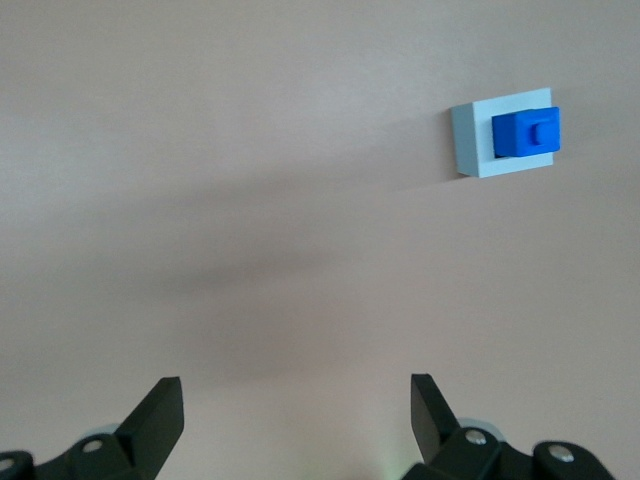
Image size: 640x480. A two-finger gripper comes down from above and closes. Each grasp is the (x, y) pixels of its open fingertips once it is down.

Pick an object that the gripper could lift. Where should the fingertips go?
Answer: [[507, 93], [507, 174]]

